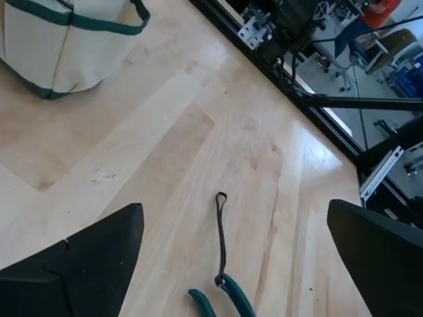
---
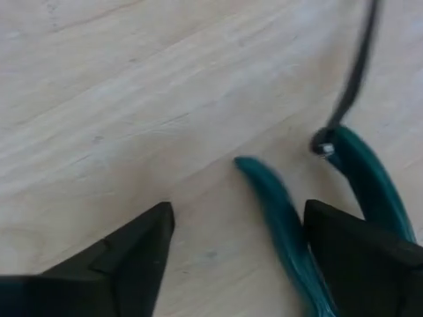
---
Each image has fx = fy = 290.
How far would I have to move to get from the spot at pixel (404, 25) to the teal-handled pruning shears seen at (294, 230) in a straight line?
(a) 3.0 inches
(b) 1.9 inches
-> a
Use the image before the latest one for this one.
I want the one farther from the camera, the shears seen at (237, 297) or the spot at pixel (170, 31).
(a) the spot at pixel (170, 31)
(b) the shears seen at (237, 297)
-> a
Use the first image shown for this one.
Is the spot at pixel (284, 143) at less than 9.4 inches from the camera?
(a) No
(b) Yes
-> a
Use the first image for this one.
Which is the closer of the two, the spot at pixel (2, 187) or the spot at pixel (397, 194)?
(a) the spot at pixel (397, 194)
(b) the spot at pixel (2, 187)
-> b
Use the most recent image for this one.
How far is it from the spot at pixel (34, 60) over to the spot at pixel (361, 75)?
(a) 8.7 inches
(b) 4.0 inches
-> b
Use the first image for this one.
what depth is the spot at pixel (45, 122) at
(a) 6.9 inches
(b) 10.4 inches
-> b
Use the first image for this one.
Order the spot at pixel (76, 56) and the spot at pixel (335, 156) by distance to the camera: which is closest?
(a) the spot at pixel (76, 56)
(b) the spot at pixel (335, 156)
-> a
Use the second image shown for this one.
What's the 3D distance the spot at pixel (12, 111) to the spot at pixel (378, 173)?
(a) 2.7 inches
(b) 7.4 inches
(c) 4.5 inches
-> c
